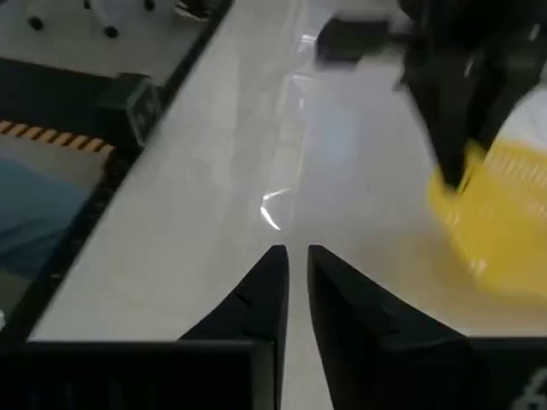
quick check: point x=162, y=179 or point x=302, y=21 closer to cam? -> Point x=162, y=179
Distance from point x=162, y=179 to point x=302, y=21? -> 31.7 cm
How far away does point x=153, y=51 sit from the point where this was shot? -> 168.0 cm
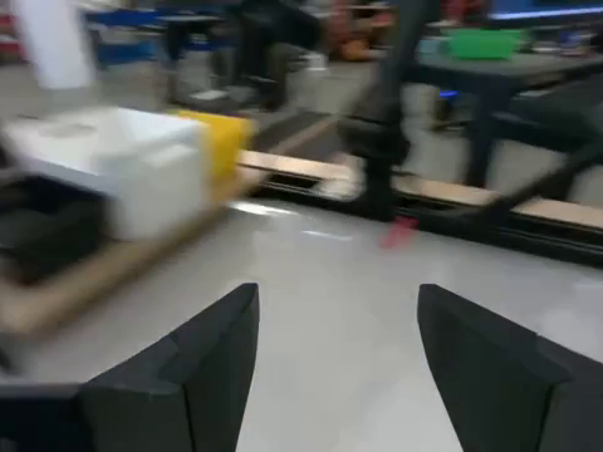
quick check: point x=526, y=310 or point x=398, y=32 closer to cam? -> Point x=526, y=310
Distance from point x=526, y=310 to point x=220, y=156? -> 43.6 cm
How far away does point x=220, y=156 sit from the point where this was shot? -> 59.3 cm
